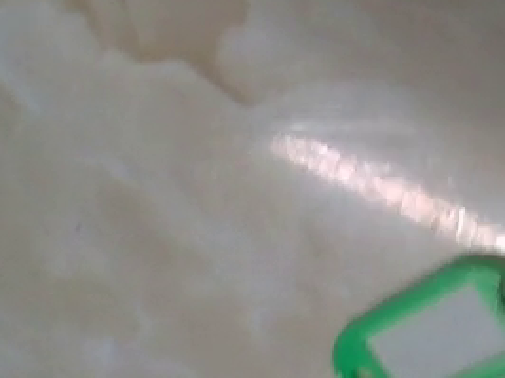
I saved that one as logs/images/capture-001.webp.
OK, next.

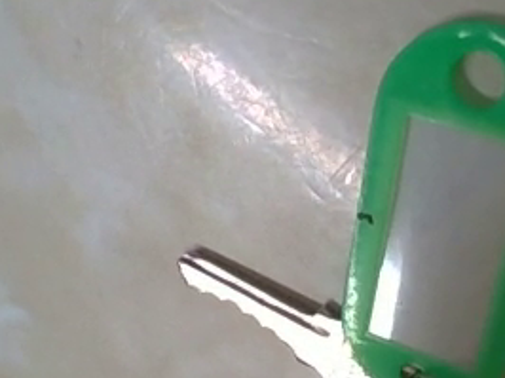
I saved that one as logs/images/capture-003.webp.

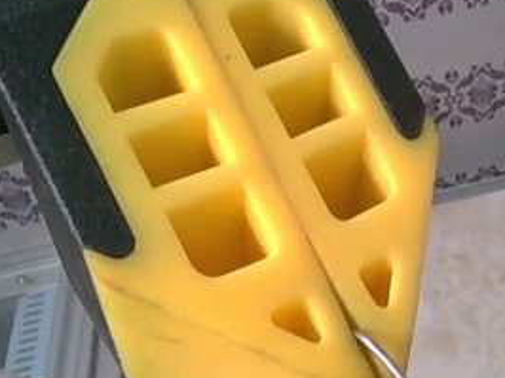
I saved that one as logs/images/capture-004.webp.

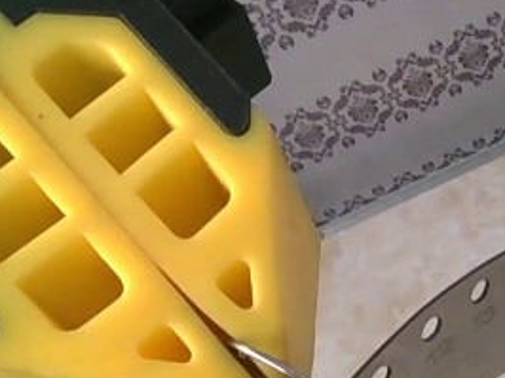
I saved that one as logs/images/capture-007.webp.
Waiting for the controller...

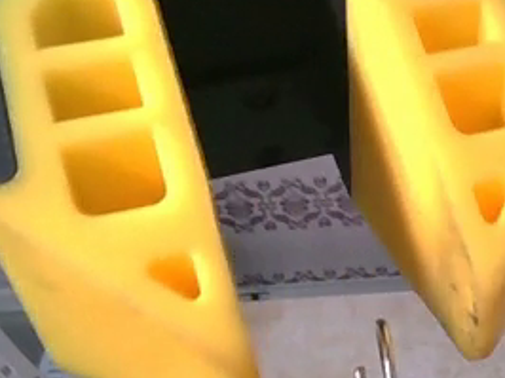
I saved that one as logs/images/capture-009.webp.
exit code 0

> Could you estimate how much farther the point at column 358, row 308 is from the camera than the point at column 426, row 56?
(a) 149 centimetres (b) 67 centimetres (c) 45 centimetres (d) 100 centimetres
(b) 67 centimetres
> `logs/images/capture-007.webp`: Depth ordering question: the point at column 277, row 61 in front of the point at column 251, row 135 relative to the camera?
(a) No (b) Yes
(a) No
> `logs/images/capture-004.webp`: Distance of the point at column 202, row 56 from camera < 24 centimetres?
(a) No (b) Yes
(b) Yes
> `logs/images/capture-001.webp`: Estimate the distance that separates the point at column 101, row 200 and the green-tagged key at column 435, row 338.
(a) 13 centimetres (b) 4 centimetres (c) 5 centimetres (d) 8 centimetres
(d) 8 centimetres
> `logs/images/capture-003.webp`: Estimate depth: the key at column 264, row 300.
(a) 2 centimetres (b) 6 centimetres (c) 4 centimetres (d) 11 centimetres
(d) 11 centimetres
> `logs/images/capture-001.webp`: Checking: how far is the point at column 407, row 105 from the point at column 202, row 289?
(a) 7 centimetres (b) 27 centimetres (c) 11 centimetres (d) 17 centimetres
(a) 7 centimetres
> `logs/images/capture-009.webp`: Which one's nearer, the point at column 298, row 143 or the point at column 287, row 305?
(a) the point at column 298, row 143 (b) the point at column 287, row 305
(a) the point at column 298, row 143
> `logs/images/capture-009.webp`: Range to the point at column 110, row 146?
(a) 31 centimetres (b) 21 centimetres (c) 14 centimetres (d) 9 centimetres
(d) 9 centimetres
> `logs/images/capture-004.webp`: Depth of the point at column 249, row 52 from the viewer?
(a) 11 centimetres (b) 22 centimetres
(a) 11 centimetres
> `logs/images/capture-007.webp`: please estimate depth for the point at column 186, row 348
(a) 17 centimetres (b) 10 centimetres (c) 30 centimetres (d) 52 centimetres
(b) 10 centimetres
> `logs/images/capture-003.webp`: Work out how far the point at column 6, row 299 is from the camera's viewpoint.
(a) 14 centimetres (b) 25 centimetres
(a) 14 centimetres
